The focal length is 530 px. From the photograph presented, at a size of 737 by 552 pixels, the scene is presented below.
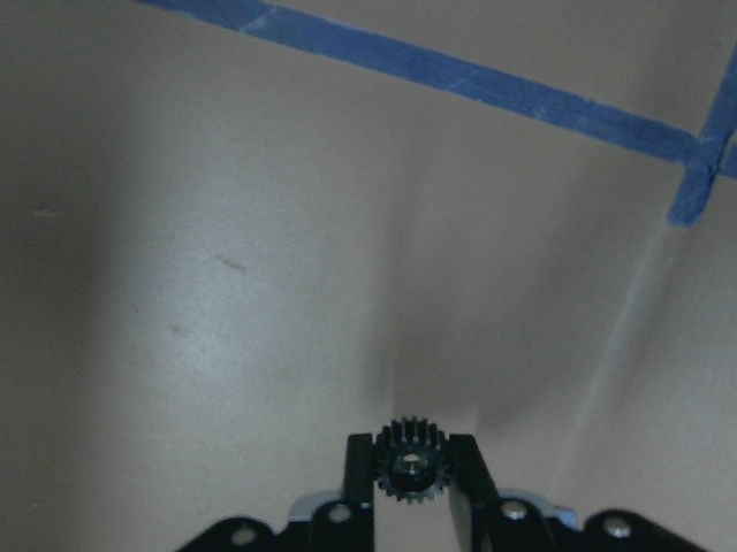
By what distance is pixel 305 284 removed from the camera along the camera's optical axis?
171 mm

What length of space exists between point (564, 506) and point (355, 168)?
0.134m

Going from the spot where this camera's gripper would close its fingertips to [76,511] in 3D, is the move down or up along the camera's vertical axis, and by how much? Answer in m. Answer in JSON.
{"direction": "down", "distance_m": 0.025}

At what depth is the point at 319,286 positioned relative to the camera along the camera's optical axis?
0.560 ft

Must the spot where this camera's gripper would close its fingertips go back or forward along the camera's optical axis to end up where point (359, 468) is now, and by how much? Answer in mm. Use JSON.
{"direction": "back", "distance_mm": 24}

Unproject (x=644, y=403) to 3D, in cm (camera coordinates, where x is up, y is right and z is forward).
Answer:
(-4.3, 8.9, 17.5)

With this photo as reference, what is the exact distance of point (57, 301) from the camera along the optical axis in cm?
17.4

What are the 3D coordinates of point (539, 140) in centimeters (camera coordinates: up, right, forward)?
(4.0, 4.9, 16.0)

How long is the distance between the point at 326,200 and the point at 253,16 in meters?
0.057

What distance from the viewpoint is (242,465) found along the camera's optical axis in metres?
0.183

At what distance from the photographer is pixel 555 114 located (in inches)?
6.24

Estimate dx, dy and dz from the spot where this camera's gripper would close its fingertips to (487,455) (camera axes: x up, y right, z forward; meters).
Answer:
(-0.002, 0.027, 0.020)

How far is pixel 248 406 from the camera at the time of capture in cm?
17.9

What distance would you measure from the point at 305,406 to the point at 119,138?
0.341ft

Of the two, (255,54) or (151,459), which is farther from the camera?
(151,459)

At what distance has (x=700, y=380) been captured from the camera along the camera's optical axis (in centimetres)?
17.3

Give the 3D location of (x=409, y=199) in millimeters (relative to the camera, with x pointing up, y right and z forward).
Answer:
(23, 10, 165)

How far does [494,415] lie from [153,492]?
0.122 meters

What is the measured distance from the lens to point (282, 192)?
16.5 centimetres

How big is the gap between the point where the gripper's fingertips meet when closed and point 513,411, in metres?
0.041

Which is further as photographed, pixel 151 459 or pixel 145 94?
pixel 151 459

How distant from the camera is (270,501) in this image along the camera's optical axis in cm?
18.6

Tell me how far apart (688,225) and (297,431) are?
5.57 inches

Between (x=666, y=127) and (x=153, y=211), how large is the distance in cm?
15.9
